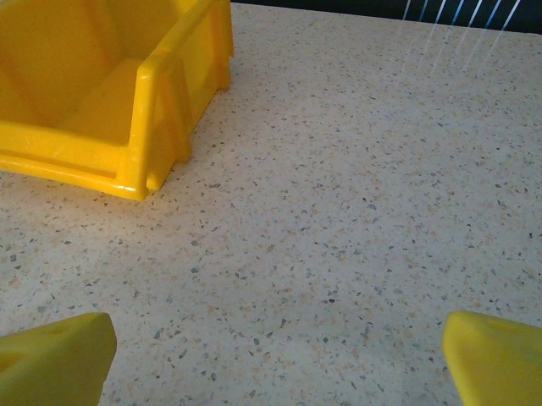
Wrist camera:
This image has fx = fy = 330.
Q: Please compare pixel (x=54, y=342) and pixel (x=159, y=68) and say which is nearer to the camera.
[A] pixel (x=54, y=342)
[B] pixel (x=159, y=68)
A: A
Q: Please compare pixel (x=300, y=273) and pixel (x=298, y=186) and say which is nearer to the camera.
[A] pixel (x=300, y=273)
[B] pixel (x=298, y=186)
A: A
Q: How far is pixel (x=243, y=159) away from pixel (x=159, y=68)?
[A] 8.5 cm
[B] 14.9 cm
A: A
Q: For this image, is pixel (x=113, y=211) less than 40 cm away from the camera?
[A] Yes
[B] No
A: A
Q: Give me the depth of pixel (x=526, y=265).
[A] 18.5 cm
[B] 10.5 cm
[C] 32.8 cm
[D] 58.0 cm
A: A
